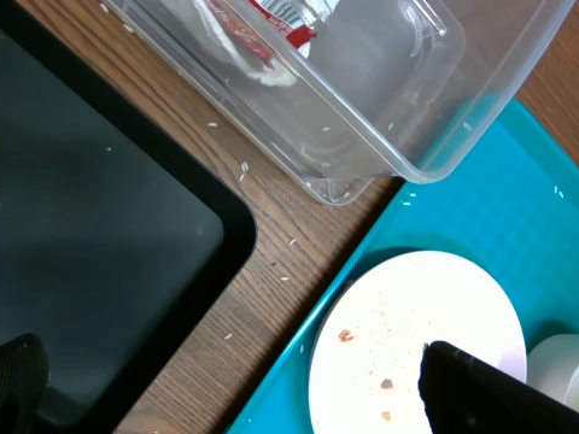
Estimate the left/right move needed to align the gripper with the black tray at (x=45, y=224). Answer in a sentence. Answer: For the fingers to line up with the black tray, the hand should shift 4.6 in left.
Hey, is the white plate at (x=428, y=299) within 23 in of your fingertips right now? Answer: Yep.
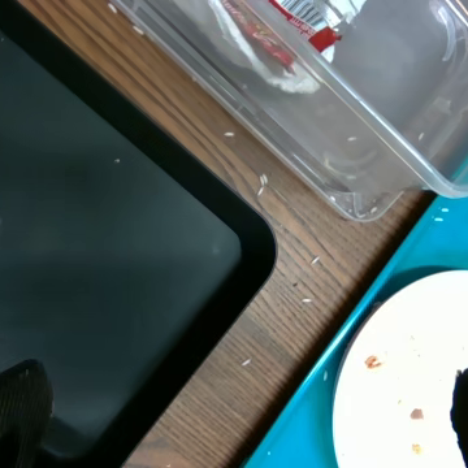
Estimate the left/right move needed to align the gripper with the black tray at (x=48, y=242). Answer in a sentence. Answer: For the fingers to line up with the black tray, the hand should shift 4.6 in left.
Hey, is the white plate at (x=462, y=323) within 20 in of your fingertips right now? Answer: Yep.
